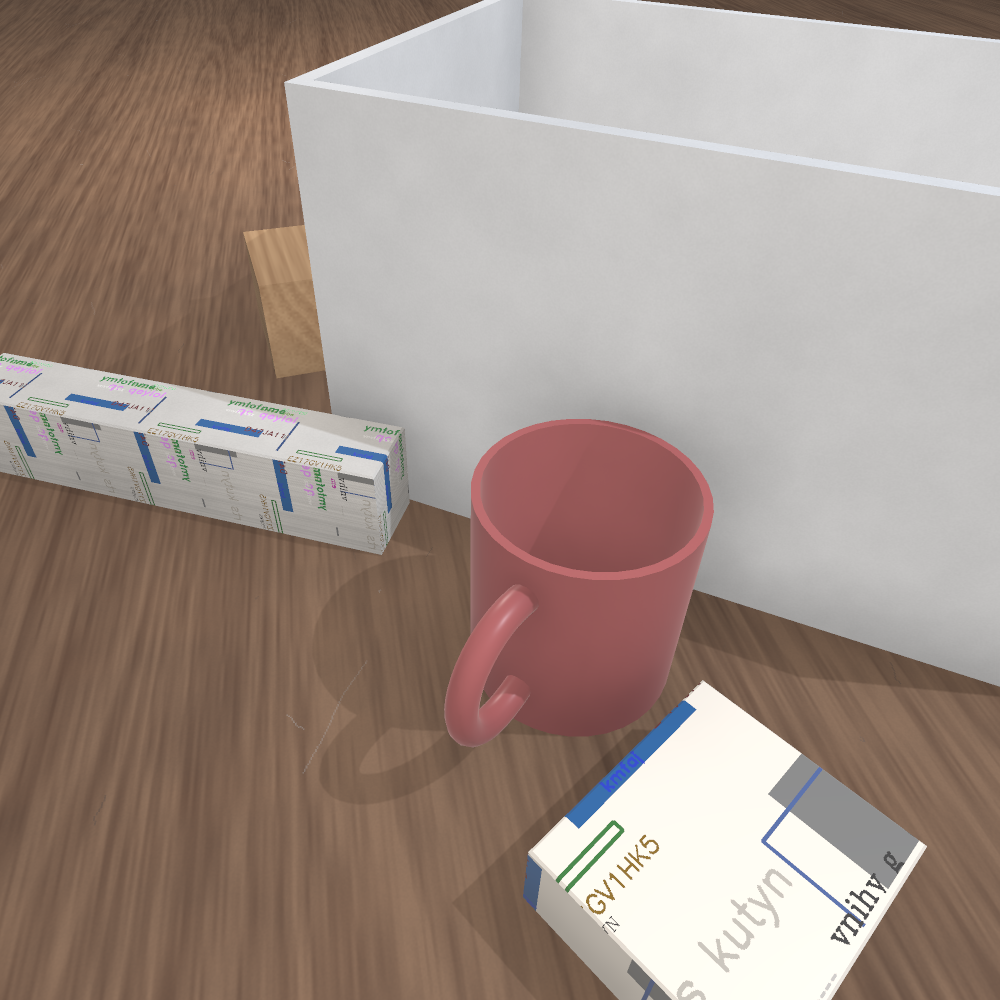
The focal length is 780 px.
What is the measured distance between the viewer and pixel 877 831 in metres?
0.217

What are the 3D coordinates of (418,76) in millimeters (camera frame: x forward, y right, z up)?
(320, -33, 173)

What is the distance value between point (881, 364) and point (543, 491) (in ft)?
0.389

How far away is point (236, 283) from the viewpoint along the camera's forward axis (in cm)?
51.2

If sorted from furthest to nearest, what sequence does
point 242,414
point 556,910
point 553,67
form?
point 553,67
point 242,414
point 556,910

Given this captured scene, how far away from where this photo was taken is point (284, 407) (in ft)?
1.104

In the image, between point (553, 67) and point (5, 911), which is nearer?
point (5, 911)

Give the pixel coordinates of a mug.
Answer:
(576, 619)

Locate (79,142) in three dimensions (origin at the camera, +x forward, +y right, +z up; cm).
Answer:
(70.2, -37.7, 32.1)

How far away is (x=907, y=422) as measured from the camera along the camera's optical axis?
0.798 ft

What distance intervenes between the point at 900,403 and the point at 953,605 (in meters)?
0.086

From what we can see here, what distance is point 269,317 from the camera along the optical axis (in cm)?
40.7

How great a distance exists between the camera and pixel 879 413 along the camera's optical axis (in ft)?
0.804

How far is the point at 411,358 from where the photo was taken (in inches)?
12.11

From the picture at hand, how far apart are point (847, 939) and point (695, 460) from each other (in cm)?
15.3

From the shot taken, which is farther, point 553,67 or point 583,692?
point 553,67

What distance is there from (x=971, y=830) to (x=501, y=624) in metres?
0.169

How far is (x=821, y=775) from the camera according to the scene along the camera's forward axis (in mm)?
229
